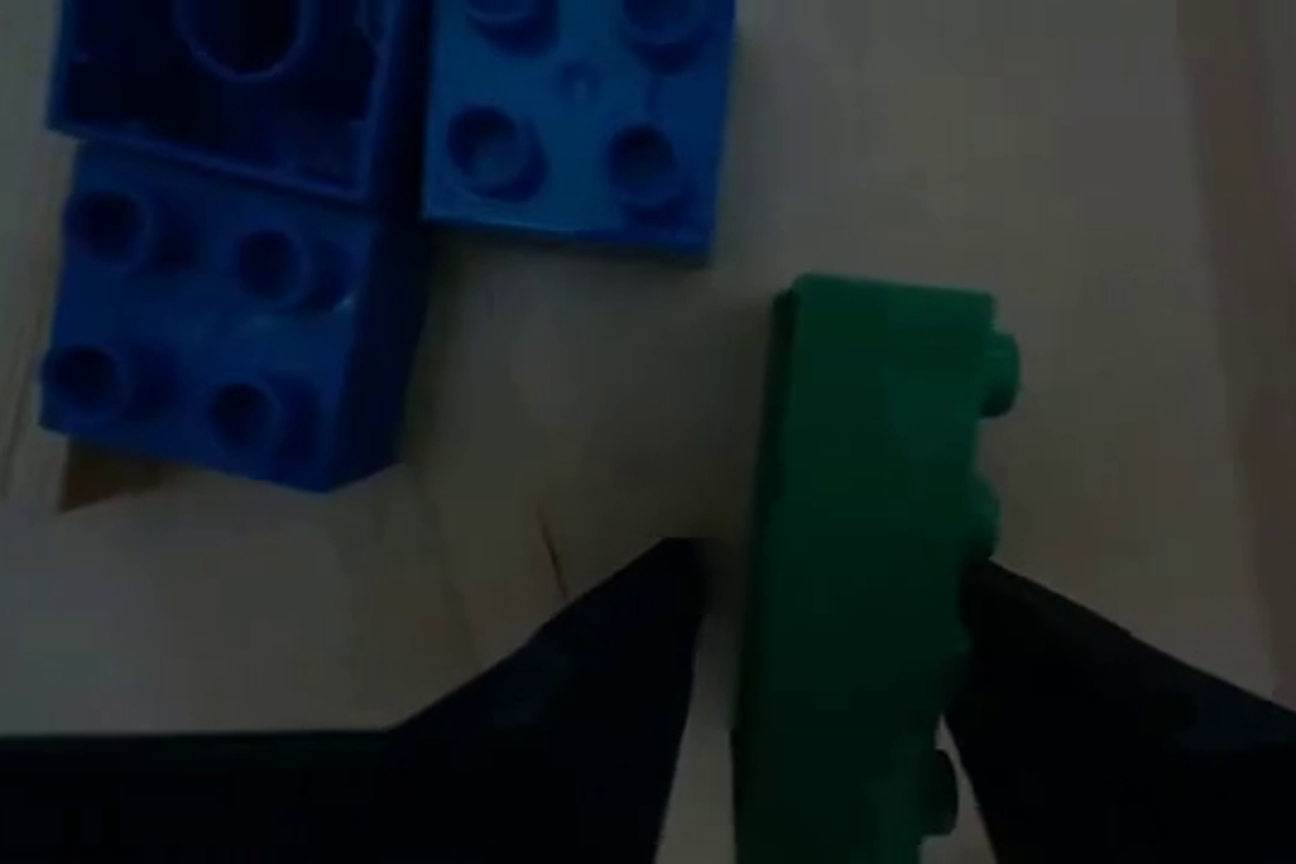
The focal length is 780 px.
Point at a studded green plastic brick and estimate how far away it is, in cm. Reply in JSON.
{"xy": [891, 368], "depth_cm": 7.1}
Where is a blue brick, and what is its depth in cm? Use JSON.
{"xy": [577, 82], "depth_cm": 7.8}
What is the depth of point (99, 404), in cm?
8.2
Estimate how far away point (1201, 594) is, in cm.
11.0
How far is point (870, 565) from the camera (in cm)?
7.3
